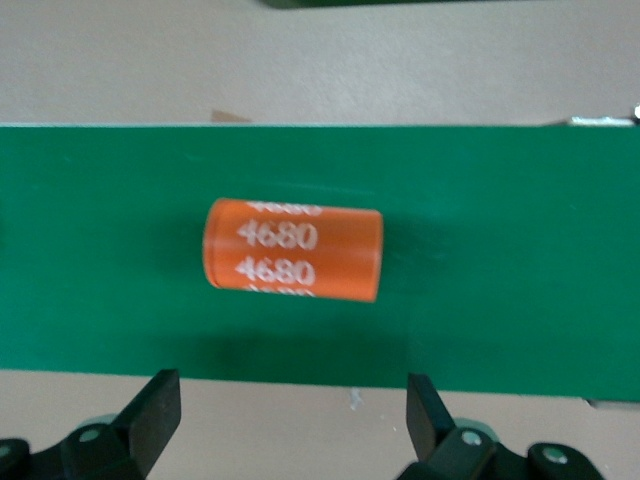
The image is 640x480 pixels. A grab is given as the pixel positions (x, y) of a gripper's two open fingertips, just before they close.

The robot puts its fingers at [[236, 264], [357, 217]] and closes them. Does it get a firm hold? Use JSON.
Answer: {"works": false, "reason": "too_narrow"}

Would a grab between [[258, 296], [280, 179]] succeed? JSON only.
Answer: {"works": true}

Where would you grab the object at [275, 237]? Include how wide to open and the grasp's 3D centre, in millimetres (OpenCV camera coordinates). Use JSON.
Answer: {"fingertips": [[294, 299], [299, 178]], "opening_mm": 62, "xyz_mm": [-13, 0, 195]}

